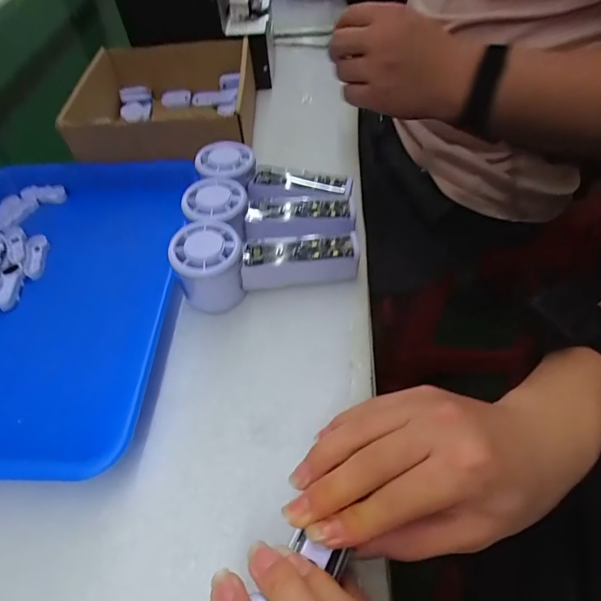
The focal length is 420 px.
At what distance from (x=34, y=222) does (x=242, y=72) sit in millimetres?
302

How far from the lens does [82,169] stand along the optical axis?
0.479 metres

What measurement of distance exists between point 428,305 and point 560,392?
371 millimetres

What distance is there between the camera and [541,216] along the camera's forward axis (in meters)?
0.575

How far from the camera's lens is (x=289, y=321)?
35.3 centimetres

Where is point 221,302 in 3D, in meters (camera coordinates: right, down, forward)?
(-0.069, 0.001, 0.366)

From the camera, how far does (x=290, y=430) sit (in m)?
0.295

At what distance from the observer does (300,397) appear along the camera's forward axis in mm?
311

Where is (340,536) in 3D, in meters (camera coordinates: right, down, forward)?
(0.020, 0.119, 0.210)

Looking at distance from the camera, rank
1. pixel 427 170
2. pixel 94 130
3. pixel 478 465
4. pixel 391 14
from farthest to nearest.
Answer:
pixel 427 170 → pixel 94 130 → pixel 391 14 → pixel 478 465

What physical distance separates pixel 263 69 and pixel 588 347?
1.759 ft

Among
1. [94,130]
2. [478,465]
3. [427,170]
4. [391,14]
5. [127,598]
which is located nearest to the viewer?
[478,465]

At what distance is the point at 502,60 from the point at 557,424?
0.985ft

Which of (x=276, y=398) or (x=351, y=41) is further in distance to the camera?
(x=351, y=41)

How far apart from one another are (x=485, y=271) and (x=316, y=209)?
1.039 feet

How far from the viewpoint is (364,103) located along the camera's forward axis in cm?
43.5

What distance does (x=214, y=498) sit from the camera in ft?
0.883

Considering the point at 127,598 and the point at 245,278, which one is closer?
the point at 127,598

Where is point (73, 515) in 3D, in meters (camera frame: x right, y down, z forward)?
(-0.148, 0.140, 0.273)

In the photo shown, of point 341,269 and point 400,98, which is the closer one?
point 341,269

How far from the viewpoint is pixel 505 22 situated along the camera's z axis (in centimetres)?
45.3

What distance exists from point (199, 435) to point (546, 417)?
23.3 cm

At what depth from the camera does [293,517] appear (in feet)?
0.716
